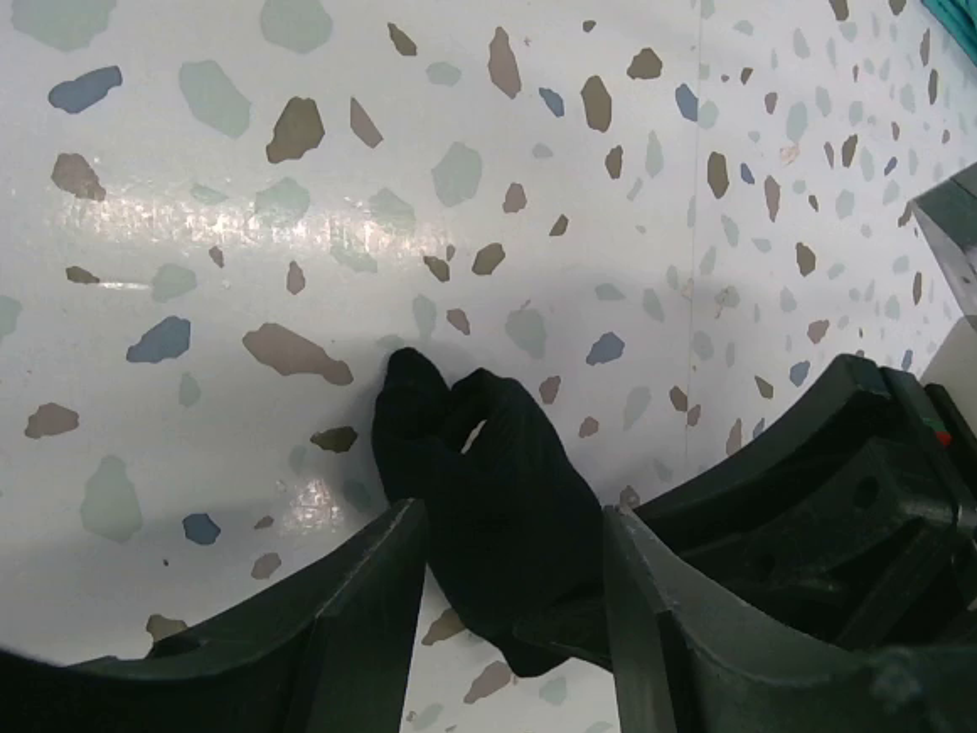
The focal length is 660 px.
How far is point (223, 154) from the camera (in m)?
0.164
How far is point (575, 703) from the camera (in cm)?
26.2
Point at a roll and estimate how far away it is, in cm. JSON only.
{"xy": [480, 489], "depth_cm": 18.0}
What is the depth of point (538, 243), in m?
0.227
